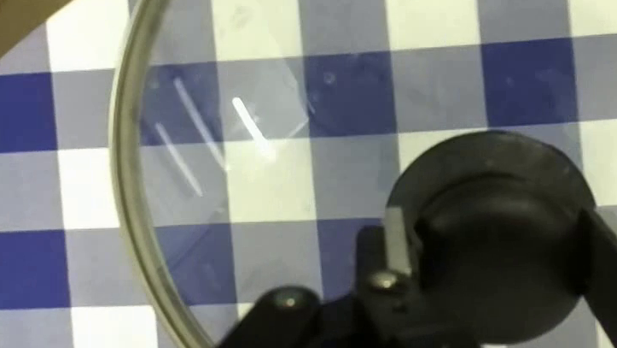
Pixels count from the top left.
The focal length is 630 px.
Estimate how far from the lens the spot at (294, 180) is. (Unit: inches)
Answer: Close to 12.8 in.
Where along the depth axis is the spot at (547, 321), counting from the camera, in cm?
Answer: Close to 16.0 cm.
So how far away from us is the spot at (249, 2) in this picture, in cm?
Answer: About 32.7 cm from the camera.
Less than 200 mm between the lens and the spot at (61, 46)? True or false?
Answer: false
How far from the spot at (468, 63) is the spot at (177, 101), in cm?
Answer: Around 15.2 cm, point to point.
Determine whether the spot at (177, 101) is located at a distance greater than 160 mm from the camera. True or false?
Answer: true
